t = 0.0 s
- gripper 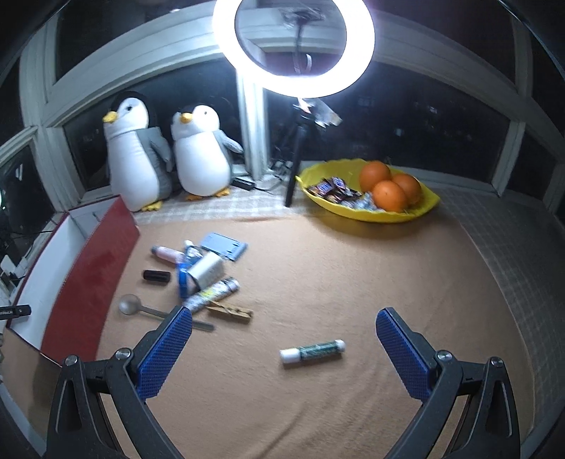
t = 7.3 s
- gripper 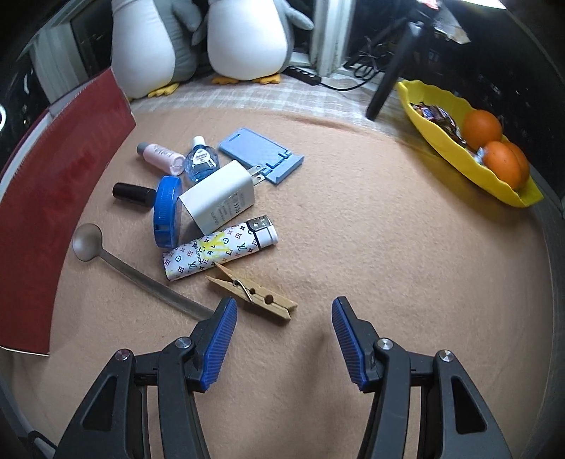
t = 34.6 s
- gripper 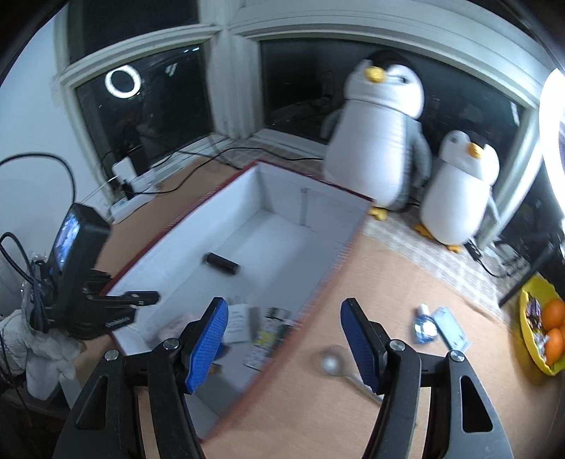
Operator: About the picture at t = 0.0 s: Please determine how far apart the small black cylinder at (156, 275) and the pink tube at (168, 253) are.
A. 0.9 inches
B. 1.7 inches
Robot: B.
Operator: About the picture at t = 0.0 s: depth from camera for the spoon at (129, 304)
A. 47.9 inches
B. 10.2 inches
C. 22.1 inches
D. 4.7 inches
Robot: B.
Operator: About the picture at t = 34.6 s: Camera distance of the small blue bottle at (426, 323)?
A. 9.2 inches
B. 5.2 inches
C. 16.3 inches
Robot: A.
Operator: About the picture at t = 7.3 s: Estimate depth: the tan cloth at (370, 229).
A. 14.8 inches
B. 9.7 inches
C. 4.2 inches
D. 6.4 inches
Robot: D.
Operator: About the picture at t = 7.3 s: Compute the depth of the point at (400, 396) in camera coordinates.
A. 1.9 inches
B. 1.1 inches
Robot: A.
